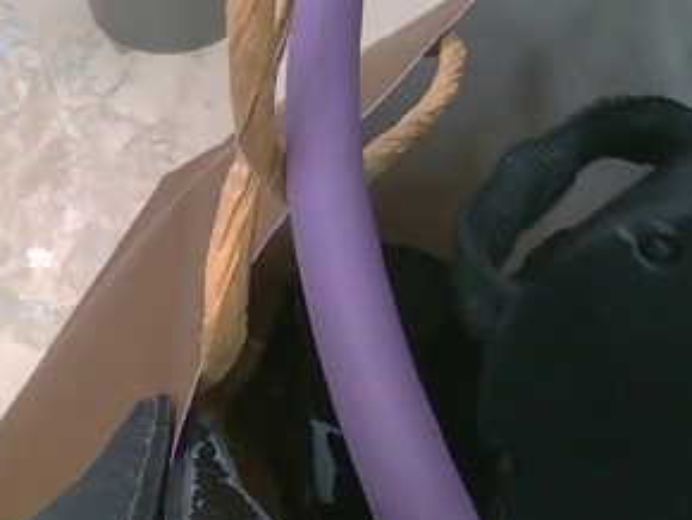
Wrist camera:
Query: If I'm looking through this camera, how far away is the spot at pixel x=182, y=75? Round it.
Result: 51 centimeters
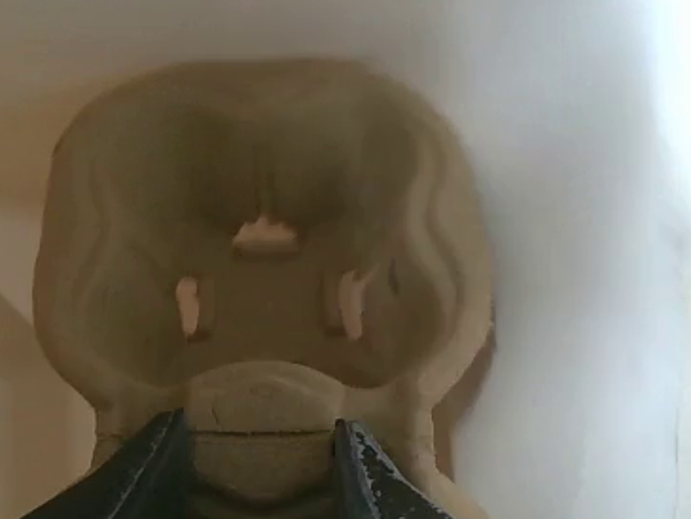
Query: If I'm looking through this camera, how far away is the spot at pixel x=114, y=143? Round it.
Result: 14 centimeters
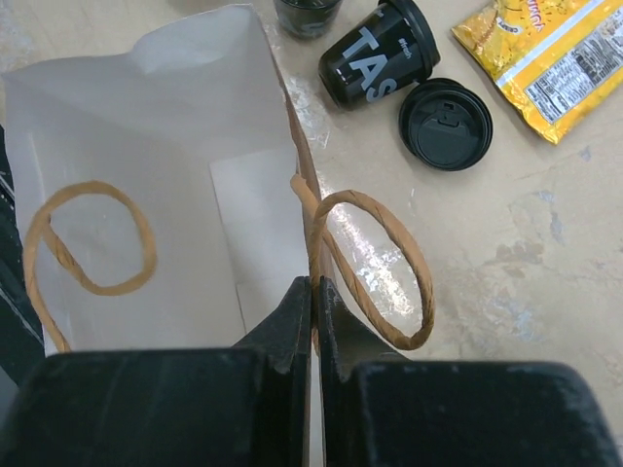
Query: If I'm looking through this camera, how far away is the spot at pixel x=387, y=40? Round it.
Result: 35 centimeters
